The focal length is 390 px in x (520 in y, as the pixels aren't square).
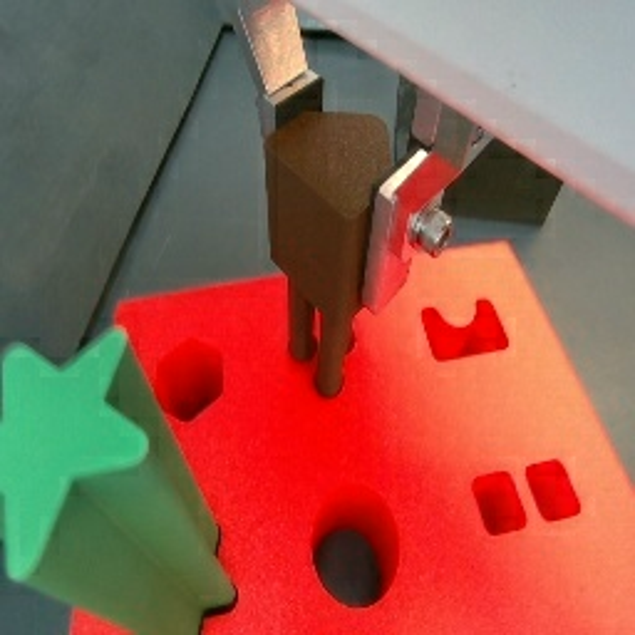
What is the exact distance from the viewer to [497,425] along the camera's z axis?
18.0 cm

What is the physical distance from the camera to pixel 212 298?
8.44 inches

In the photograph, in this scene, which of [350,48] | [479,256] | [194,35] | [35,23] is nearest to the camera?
[479,256]

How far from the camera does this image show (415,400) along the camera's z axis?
0.610 feet

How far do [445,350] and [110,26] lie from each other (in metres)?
0.341

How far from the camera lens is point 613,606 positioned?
14.6cm

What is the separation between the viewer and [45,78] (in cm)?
27.7

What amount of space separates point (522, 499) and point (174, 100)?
372mm

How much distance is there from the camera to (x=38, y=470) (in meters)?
0.065

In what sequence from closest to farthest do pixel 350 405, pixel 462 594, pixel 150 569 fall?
pixel 150 569 → pixel 462 594 → pixel 350 405

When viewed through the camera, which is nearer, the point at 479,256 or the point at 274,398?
the point at 274,398

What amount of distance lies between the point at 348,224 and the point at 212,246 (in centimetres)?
20.8

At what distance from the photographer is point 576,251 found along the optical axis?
30.3cm

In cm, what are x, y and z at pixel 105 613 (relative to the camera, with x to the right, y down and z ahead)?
(-4.3, 4.6, 8.0)

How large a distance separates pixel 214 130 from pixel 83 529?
354mm

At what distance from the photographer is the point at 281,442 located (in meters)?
0.176

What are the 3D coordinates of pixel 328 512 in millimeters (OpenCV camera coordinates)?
(8, 65, 176)

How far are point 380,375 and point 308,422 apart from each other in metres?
0.040

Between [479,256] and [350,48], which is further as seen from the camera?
[350,48]

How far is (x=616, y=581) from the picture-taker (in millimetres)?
149

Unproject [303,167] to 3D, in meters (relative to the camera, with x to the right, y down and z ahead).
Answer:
(-0.002, -0.035, 0.119)

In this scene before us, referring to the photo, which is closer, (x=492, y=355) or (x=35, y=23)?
(x=492, y=355)

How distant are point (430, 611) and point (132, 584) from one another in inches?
4.30
